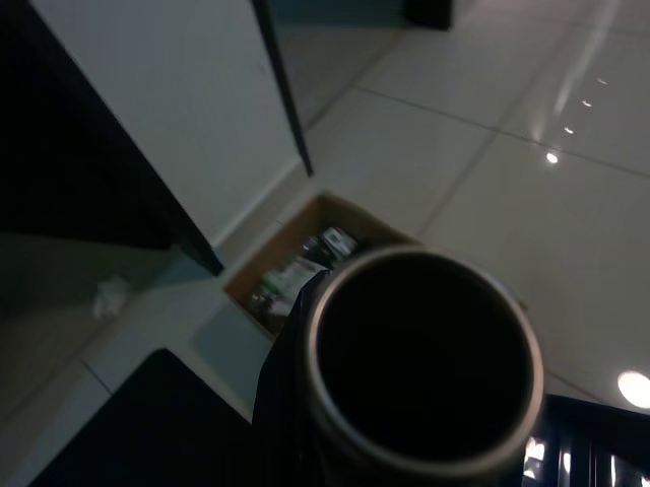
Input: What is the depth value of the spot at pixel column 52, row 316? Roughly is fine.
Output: ~32 inches
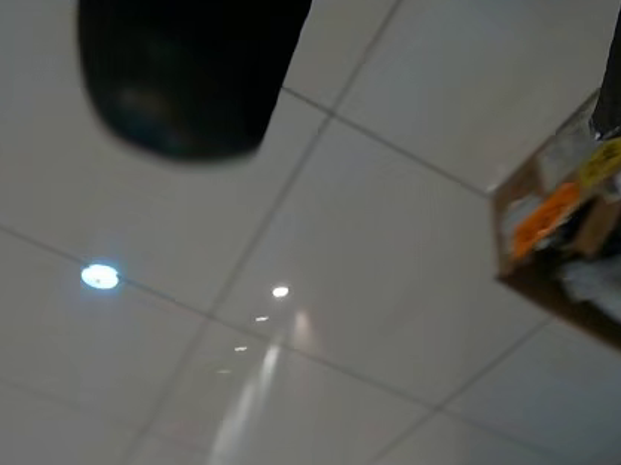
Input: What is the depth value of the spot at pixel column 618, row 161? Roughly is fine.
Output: ~20 inches
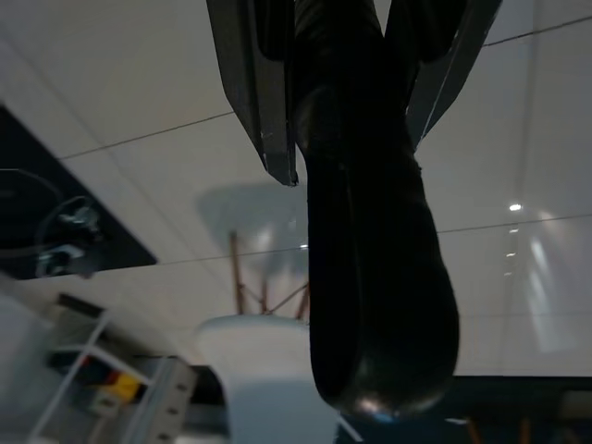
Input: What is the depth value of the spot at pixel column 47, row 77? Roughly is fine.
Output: ~31 inches
